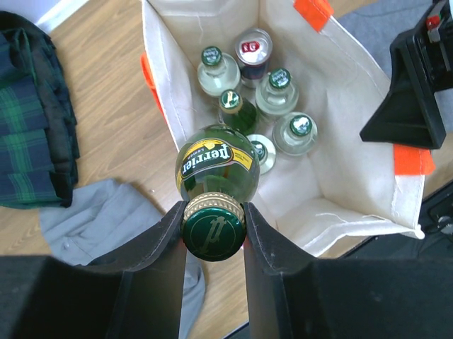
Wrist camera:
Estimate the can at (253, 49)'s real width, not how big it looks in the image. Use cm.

About 4.4cm

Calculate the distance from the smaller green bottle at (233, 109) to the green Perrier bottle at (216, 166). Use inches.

About 7.4in

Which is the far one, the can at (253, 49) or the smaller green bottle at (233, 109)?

The can

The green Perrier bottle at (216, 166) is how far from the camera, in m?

About 0.166m

